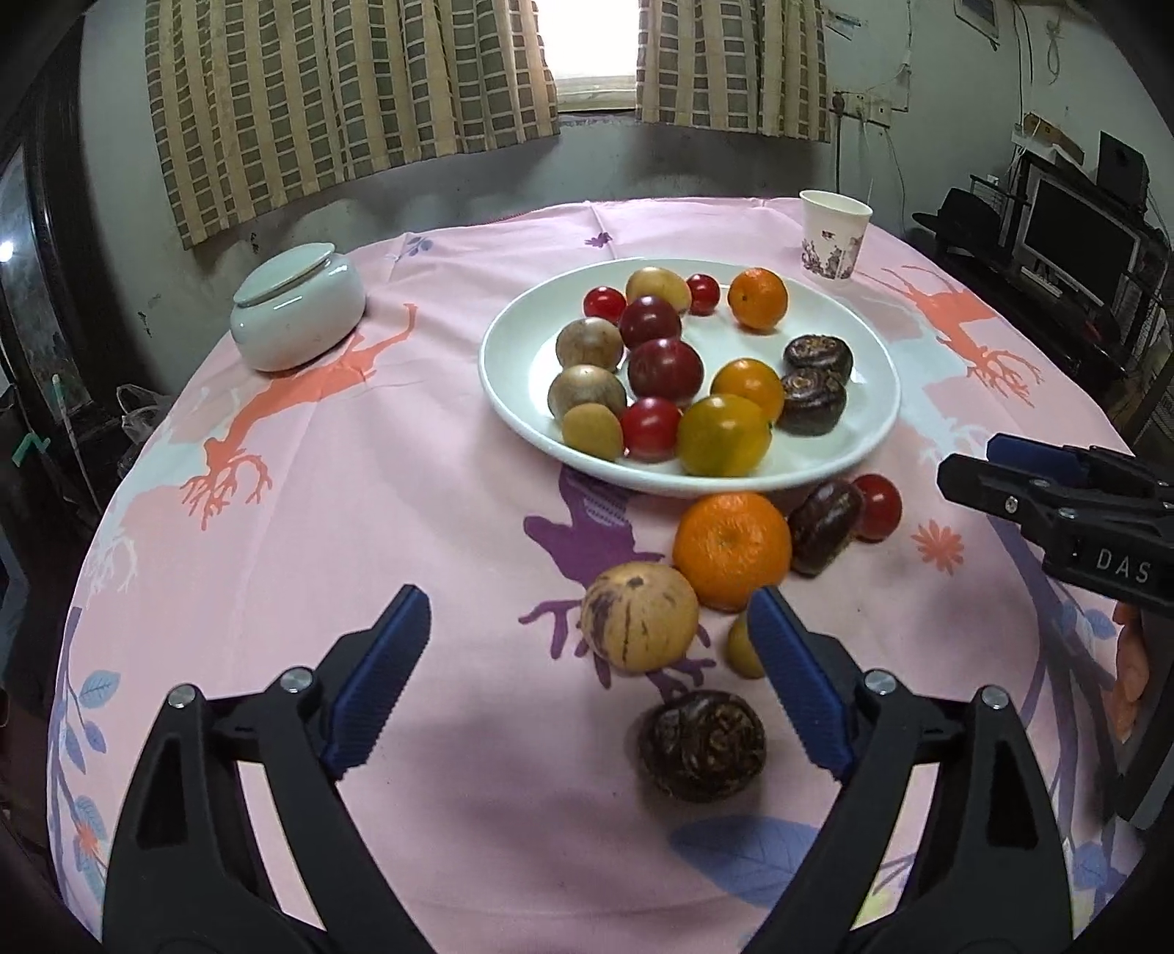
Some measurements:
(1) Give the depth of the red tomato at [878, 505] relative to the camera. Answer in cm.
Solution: Depth: 17.3 centimeters.
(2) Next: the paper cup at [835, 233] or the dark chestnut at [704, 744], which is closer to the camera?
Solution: Should be the dark chestnut.
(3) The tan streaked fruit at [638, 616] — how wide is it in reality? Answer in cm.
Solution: It measures about 4.1 centimeters.
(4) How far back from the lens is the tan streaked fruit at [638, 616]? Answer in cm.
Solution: Roughly 13.9 centimeters.
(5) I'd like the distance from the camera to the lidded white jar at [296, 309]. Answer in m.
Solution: Roughly 0.304 meters.
